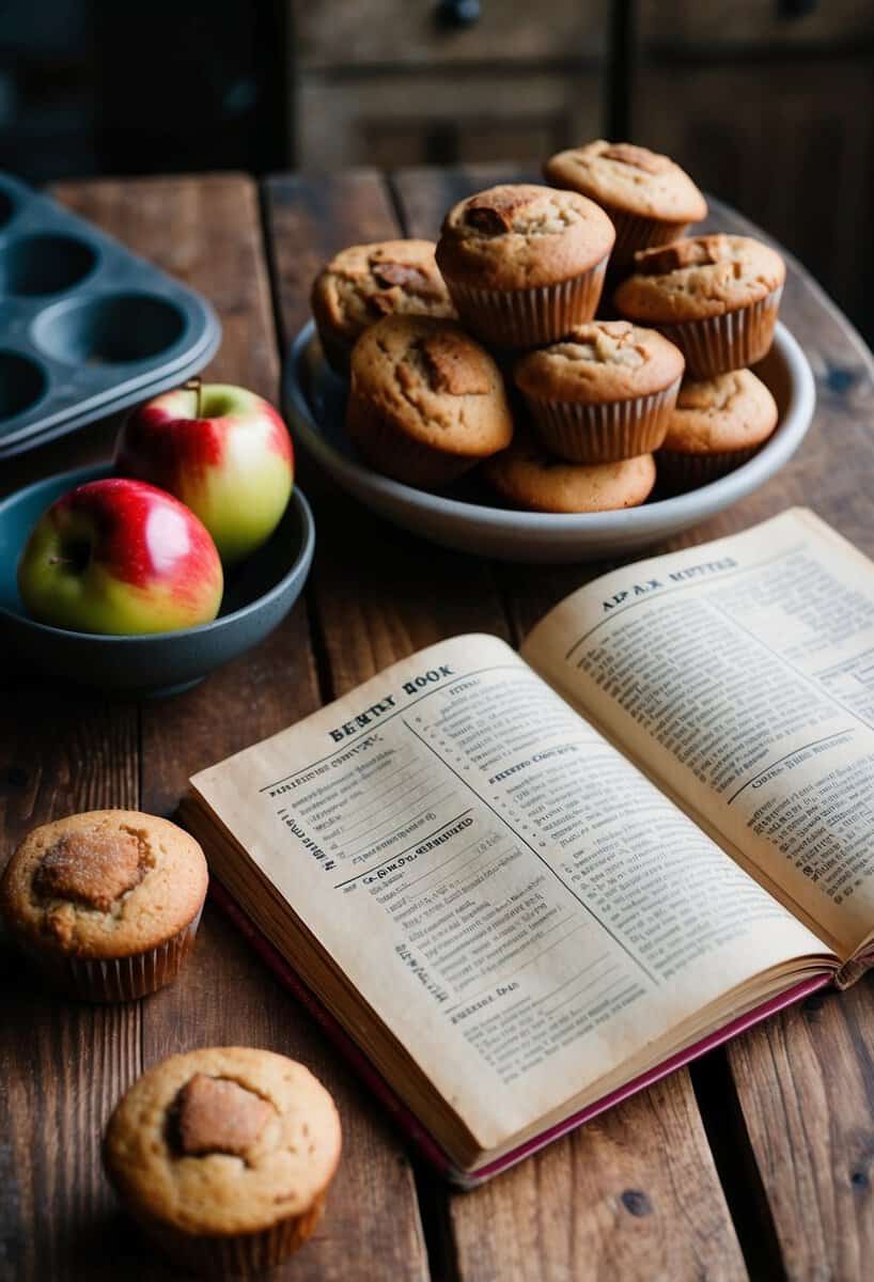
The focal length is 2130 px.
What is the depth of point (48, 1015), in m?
0.753
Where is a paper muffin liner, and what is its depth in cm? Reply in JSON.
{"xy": [236, 1245], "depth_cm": 66.4}
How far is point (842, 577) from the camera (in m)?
0.931
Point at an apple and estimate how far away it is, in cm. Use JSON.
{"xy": [121, 562], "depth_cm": 82.9}
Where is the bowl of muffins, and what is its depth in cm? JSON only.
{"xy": [555, 366], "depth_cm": 90.7}
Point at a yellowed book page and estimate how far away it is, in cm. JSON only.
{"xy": [495, 877], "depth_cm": 77.8}
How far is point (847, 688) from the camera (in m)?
0.864
